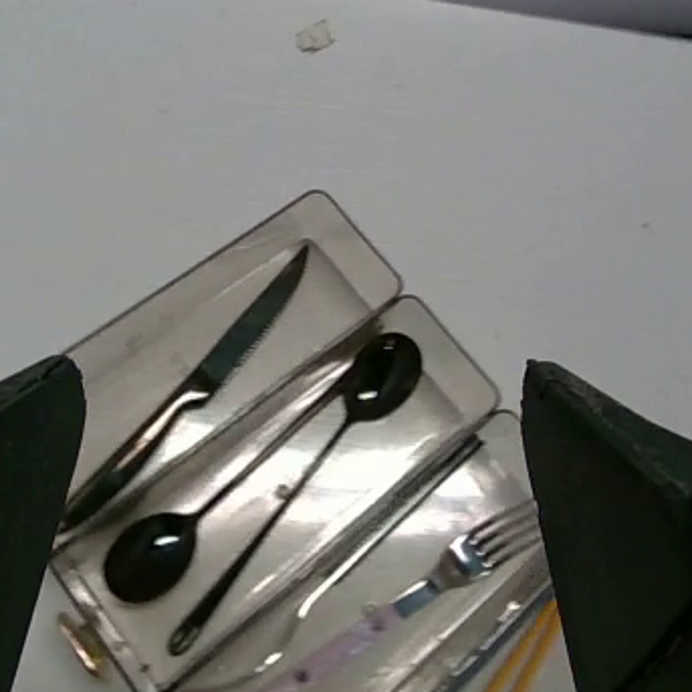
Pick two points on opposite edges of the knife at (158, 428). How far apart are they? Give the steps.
Physical size: about 20.0 cm
Opposite edges: (66, 529), (305, 269)
Apparent size = sqrt((305 - 66)^2 + (529 - 269)^2) = 353 px
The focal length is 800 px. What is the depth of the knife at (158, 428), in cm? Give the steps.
Distance from the camera = focal length * physical size / apparent size = 800 * 20.0 / 353 = 45.3 cm
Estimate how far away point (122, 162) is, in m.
0.503
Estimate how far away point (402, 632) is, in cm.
42.0
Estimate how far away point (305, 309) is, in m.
0.482
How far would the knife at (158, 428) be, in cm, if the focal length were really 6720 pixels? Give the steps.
Distance from the camera = focal length * physical size / apparent size = 6720 * 20.0 / 353 = 380.7 cm
